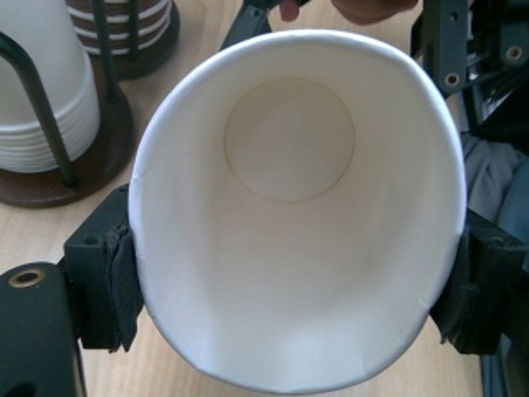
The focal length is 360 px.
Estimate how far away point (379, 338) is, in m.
0.081
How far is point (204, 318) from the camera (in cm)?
8.9
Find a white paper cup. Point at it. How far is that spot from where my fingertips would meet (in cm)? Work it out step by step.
Where the fingertips would meet: pixel (267, 222), depth ≈ 11.4 cm
White paper cup: pixel (298, 194), depth ≈ 12.8 cm
Forward = object depth - fingertip depth = 12.8 - 11.4 = 1.4 cm
Right of the fingertips ≈ 1.2 cm
Down from the fingertips ≈ -0.9 cm
Total distance = √(forward² + right² + down²) = √(1.4² + 1.2² + (-0.9)²) = 2.1 cm
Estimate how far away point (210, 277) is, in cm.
9.6
